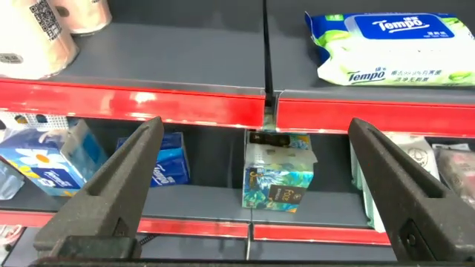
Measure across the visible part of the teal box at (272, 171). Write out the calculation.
Actual span ~ 13.0 cm
Edges: (244, 169), (313, 174)
Span in pixels = sqrt((313 - 244)**2 + (174 - 169)**2) = 69 px
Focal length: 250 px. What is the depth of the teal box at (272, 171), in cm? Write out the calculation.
Depth = focal length * actual span / span in pixels = 250 * 13.0 / 69 = 47.1 cm
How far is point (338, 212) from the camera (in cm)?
62.6
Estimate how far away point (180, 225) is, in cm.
60.1
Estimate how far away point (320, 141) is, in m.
0.773
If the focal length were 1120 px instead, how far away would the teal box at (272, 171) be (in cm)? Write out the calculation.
Depth = focal length * actual span / span in pixels = 1120 * 13.0 / 69 = 211.0 cm
